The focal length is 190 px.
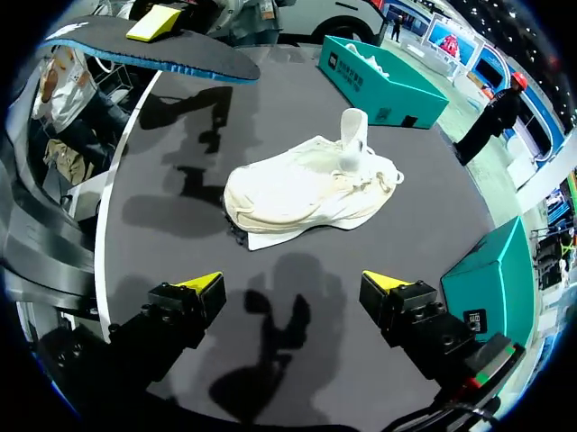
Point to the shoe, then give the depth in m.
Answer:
(311,189), 0.209 m

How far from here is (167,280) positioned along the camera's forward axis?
226mm

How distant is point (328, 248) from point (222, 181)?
0.677ft

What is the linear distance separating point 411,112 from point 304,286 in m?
0.51

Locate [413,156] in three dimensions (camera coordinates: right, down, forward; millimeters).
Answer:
(308, -130, 406)

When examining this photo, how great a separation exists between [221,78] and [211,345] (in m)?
0.30

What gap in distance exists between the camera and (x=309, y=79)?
0.51 metres

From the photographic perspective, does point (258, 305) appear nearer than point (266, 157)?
Yes

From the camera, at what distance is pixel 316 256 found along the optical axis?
27.2 cm

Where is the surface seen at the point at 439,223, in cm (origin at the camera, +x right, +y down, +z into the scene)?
(32.1, 3.6, 32.6)

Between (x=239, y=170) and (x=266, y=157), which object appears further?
(x=266, y=157)

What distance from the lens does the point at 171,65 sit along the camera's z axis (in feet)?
0.21

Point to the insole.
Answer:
(154, 49)

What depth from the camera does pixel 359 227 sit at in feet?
0.99

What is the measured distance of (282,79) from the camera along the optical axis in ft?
1.60

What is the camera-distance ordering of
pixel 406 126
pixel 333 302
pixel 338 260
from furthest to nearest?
pixel 406 126
pixel 338 260
pixel 333 302

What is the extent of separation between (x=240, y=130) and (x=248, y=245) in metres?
0.24

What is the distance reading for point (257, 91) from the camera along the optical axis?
0.45 metres

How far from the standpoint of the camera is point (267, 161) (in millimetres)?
224
